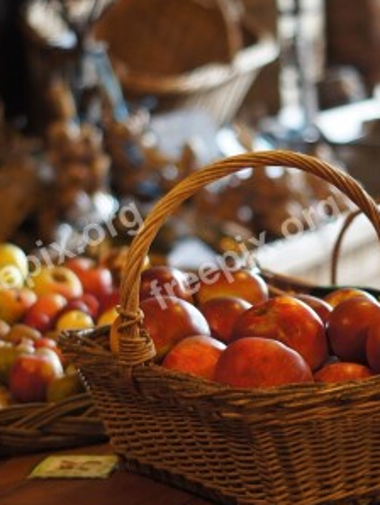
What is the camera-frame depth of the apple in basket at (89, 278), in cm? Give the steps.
Edges: (74, 257), (101, 301)
True size parallel to the image plane: about 8.1 cm
Apparent size = sqrt((101 - 74)^2 + (301 - 257)^2) = 52 px
Focal length: about 1690 px
Distance = focal length * true size / apparent size = 1690 * 8.1 / 52 = 263.2 cm
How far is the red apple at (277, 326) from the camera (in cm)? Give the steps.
Edges: (236, 322), (327, 359)
True size parallel to the image plane: about 11.7 cm
Apparent size = sqrt((327 - 236)^2 + (359 - 322)^2) = 98 px
Distance = focal length * true size / apparent size = 1690 * 11.7 / 98 = 201.8 cm
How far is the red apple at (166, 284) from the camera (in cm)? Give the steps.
Edges: (140, 285), (192, 287)
True size parallel to the image plane: about 6.8 cm
Apparent size = sqrt((192 - 140)^2 + (287 - 285)^2) = 52 px
Distance = focal length * true size / apparent size = 1690 * 6.8 / 52 = 221.0 cm
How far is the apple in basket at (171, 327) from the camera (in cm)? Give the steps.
Edges: (146, 297), (171, 349)
True size parallel to the image plane: about 7.2 cm
Apparent size = sqrt((171 - 146)^2 + (349 - 297)^2) = 58 px
Distance = focal length * true size / apparent size = 1690 * 7.2 / 58 = 209.8 cm
